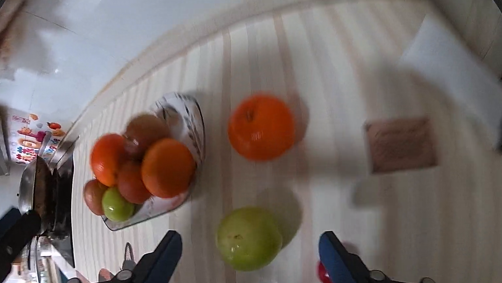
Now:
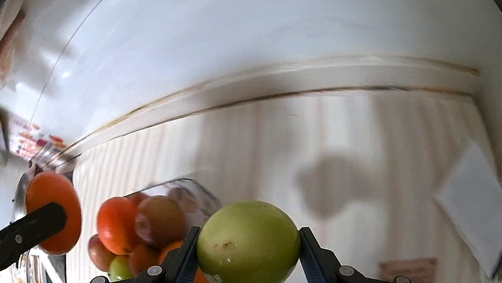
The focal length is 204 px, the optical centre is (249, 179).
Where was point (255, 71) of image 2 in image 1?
[219, 7]
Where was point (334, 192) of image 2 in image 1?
[300, 74]
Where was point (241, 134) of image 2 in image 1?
[214, 57]
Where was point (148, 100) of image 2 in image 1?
[134, 57]
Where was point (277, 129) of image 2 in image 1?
[244, 45]
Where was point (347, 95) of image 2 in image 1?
[302, 9]
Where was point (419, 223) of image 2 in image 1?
[395, 89]
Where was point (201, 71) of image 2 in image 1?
[175, 18]
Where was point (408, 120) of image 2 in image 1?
[361, 16]
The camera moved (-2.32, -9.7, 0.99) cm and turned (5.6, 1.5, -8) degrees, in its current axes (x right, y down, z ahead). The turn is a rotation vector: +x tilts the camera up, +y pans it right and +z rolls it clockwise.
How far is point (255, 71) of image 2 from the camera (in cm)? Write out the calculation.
Same point in image 1: (219, 7)
Lens distortion: too large to triangulate
Estimated depth ≈ 22.3 cm
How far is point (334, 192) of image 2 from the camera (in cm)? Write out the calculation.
Same point in image 1: (300, 74)
Lens distortion: too large to triangulate
Estimated depth ≈ 19.3 cm
